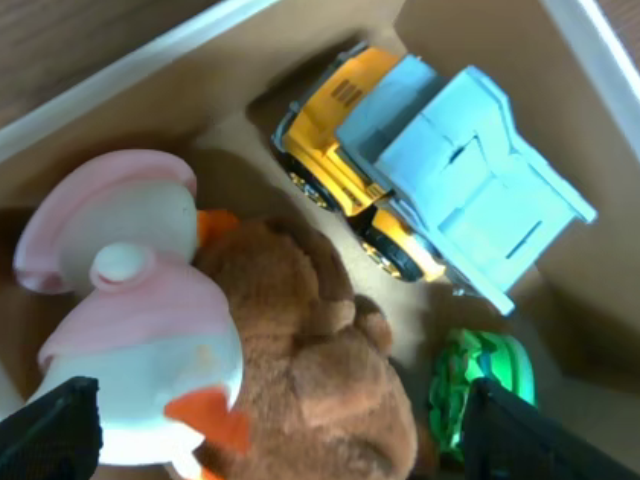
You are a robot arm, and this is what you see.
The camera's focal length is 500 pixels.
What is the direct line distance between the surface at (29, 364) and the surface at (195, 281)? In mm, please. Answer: About 54 mm.
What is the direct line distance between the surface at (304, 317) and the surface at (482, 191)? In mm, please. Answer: About 70 mm.
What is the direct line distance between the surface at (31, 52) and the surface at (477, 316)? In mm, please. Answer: About 237 mm.
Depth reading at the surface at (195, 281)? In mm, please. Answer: About 138 mm.
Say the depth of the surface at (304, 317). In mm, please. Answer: About 157 mm.
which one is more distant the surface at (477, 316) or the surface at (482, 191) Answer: The surface at (477, 316).
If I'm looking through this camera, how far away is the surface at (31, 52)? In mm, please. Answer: About 210 mm.
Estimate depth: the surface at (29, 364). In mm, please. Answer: About 136 mm.
